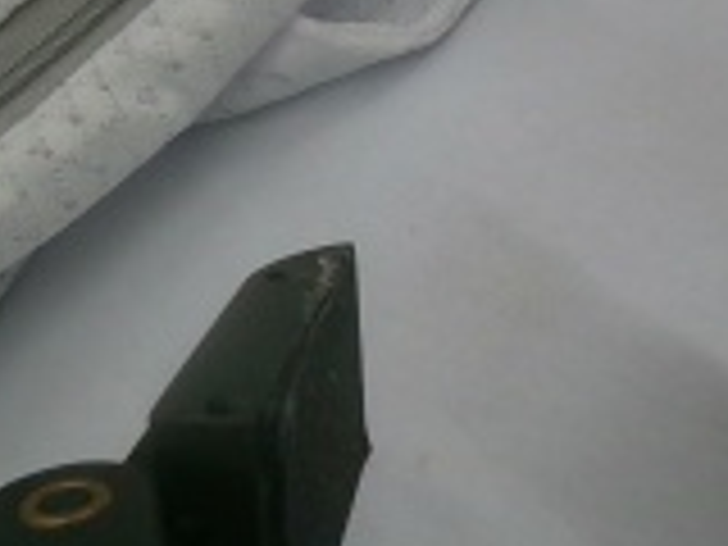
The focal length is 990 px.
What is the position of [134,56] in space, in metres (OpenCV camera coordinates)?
(-0.031, -0.031, 0.148)

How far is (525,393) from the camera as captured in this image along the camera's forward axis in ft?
0.44

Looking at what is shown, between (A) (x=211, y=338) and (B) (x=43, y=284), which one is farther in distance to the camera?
(B) (x=43, y=284)

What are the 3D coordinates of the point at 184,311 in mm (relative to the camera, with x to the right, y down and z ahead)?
(-26, 6, 157)

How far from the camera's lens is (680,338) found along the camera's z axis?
13.0cm

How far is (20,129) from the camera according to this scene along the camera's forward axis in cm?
14.6

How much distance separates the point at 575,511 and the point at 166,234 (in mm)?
80

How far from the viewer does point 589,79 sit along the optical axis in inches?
6.10

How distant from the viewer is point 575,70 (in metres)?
0.16

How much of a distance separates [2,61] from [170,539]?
99 mm

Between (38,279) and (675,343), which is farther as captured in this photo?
(38,279)

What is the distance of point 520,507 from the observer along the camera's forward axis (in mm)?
126

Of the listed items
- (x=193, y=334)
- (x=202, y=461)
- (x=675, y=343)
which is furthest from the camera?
(x=193, y=334)

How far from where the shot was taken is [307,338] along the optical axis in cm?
8.2

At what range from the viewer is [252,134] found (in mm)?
171

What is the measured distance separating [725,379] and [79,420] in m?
0.09

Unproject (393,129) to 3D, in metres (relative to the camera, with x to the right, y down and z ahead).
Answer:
(0.006, -0.023, 0.162)

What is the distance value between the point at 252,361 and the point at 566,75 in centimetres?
9.6

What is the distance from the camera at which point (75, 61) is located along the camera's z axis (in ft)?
0.49

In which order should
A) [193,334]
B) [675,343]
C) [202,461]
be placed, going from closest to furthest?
[202,461] → [675,343] → [193,334]

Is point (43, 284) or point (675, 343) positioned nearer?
point (675, 343)

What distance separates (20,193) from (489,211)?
6.5cm

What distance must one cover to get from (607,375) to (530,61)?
5.7cm
